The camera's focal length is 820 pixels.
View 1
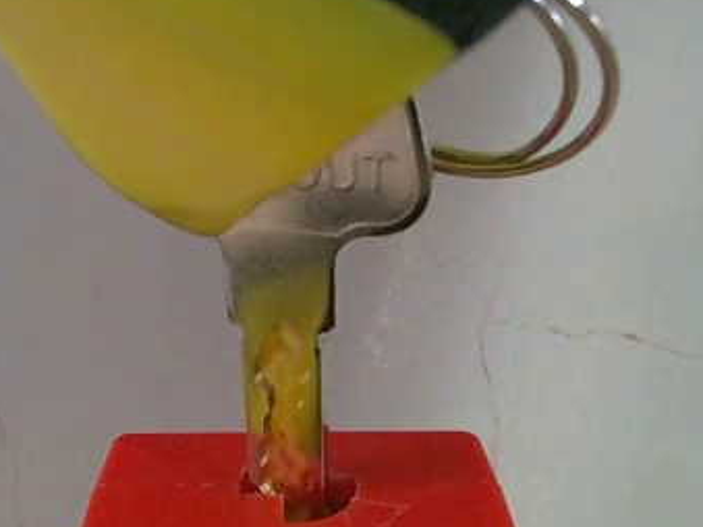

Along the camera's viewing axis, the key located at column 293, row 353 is 6.8 cm out.
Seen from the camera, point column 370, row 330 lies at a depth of 21.9 cm.
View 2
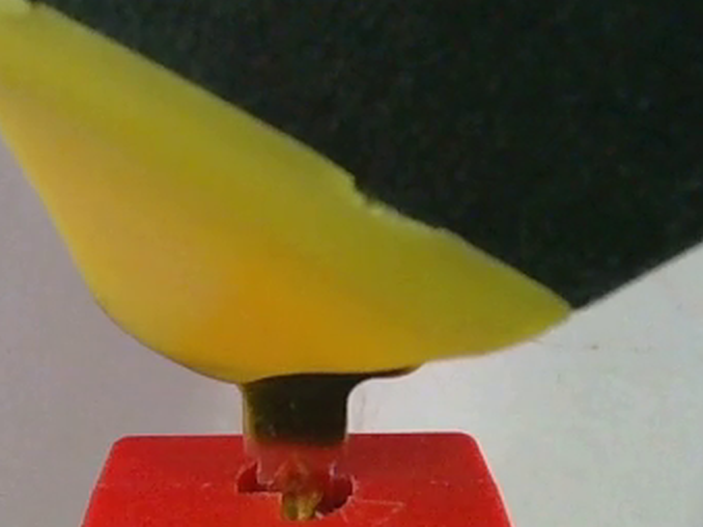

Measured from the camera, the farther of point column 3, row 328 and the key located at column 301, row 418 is point column 3, row 328.
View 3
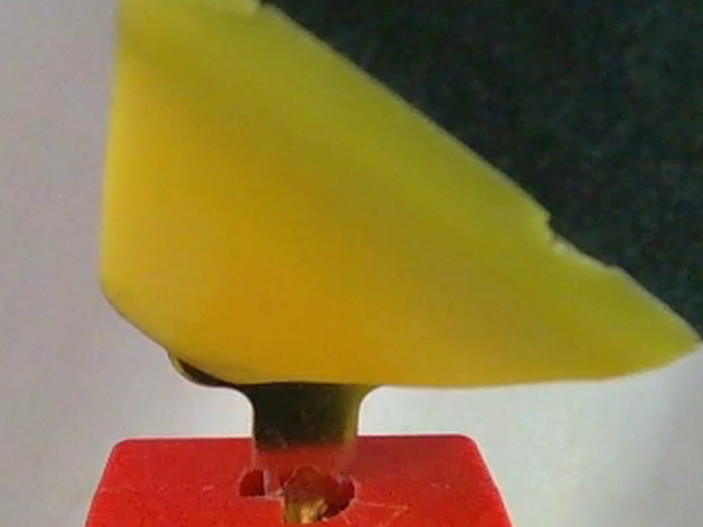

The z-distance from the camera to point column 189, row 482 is 7.5 cm.
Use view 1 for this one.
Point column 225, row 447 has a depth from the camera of 8.0 cm.
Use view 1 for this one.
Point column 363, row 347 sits 21.8 cm from the camera.
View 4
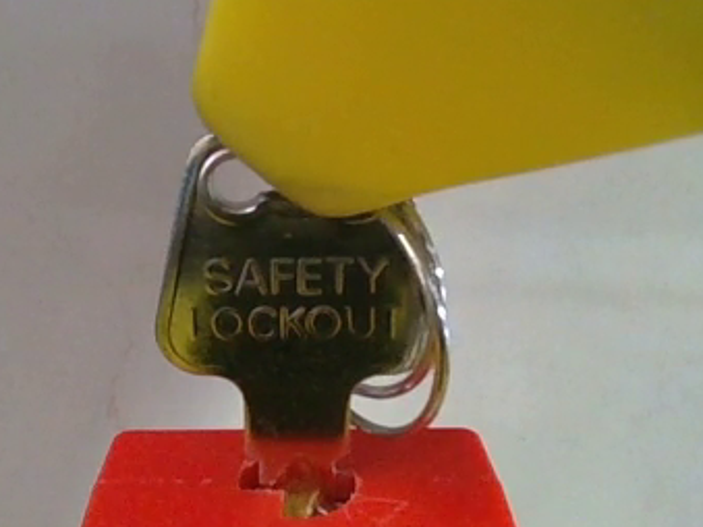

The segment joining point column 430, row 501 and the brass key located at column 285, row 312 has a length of 2.1 cm.
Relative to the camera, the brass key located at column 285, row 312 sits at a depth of 7.2 cm.
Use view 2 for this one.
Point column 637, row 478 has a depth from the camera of 17.8 cm.
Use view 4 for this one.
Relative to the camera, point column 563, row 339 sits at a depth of 24.5 cm.
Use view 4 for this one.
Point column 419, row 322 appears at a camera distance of 7.2 cm.
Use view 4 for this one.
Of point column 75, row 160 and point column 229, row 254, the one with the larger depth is point column 75, row 160.
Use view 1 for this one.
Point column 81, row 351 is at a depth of 26.6 cm.
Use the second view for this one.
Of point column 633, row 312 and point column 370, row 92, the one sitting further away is point column 633, row 312.
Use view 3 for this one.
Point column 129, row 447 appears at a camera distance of 8.1 cm.
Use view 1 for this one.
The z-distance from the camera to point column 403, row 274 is 21.9 cm.
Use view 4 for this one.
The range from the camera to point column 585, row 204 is 26.6 cm.
